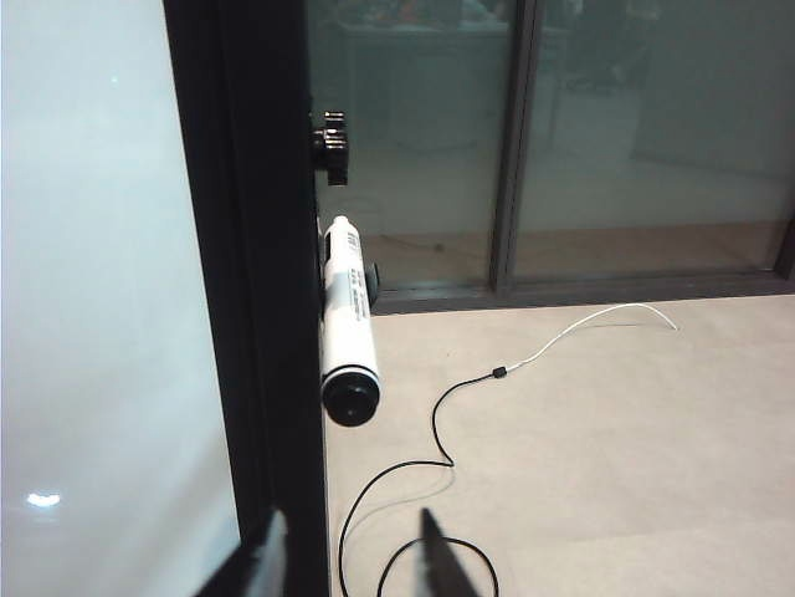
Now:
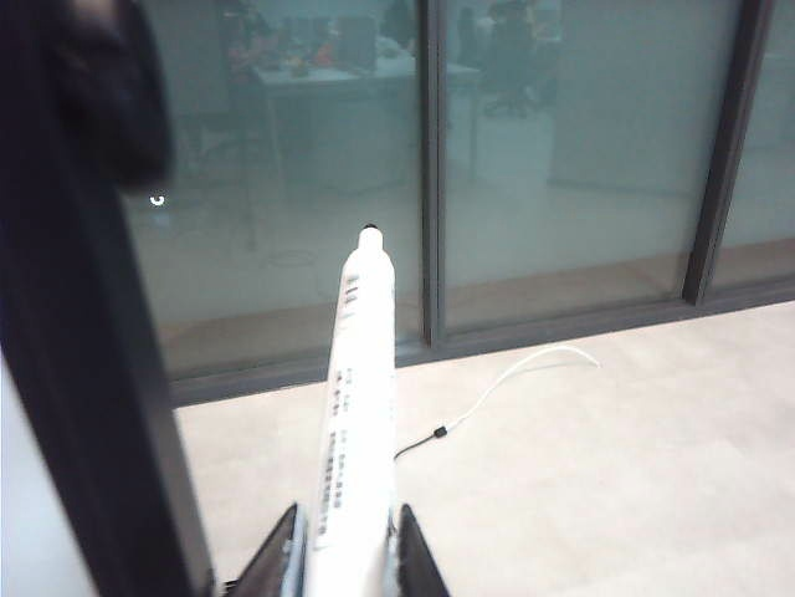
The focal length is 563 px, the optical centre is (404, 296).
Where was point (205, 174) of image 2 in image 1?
hidden
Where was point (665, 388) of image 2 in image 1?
[748, 357]
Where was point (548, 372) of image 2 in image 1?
[619, 330]
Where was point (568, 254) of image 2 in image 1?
[654, 205]
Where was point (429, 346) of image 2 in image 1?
[493, 293]
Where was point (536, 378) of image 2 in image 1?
[605, 334]
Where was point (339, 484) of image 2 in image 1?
moved
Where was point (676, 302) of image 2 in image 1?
[766, 275]
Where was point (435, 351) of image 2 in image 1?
[499, 298]
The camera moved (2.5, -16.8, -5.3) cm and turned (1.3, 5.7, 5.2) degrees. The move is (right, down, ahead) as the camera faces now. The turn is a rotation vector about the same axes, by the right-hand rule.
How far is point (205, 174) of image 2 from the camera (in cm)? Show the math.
In image 1: hidden, so can't triangulate
Depth: about 155.7 cm
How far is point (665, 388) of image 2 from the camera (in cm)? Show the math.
In image 1: (748, 357)
Lens distortion: small
Without the rotation = (748, 357) rotated by (-1.3, -5.7, -5.2) degrees = (680, 339)
Shift in y = 339 - 388 = -49 px
Pixels from centre = 339 - 296 = 43 px
Depth = (focal length * move down - pixels from centre * move ahead) / shift = (563 * (-16.8) - 43 * (-5.3)) / (-49) = (-9458.4 - (-227.9)) / (-49) = -9230.5 / (-49) = 188.4 cm
